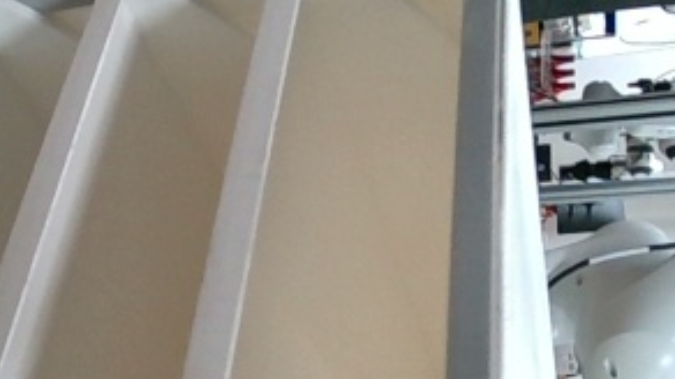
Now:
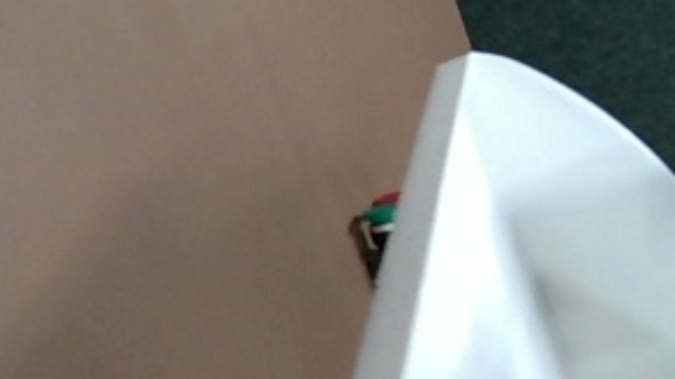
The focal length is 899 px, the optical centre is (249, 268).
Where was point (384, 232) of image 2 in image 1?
out of view
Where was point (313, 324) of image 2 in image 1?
out of view
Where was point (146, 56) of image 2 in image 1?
out of view
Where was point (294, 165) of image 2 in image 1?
out of view
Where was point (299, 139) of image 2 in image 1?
out of view
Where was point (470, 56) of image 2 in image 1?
out of view
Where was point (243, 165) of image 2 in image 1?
out of view
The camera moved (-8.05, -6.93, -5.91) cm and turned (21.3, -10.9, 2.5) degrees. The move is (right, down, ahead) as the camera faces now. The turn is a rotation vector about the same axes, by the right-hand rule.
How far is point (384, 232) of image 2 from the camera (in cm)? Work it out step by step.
Same point in image 1: out of view, so can't triangulate
Estimated depth ≈ 77.8 cm
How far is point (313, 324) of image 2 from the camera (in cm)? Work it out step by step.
Same point in image 1: out of view, so can't triangulate
Estimated depth ≈ 66.2 cm
